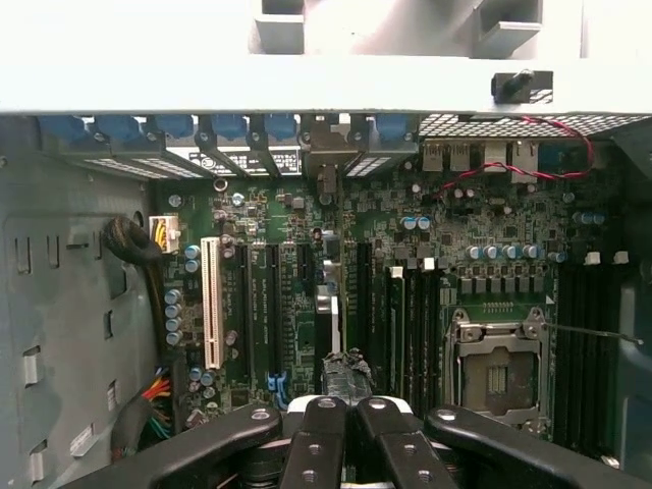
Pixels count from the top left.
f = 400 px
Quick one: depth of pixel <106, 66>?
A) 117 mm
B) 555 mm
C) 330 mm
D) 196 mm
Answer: A) 117 mm
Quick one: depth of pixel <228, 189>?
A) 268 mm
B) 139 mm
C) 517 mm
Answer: A) 268 mm
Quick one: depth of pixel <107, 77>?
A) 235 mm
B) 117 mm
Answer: B) 117 mm
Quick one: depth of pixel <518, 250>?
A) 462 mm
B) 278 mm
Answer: B) 278 mm
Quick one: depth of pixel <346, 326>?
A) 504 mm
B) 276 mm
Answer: B) 276 mm
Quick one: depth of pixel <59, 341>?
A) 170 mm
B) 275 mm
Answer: A) 170 mm
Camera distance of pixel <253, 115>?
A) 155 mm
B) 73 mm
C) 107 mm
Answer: A) 155 mm
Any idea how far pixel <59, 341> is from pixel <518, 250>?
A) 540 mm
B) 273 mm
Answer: B) 273 mm
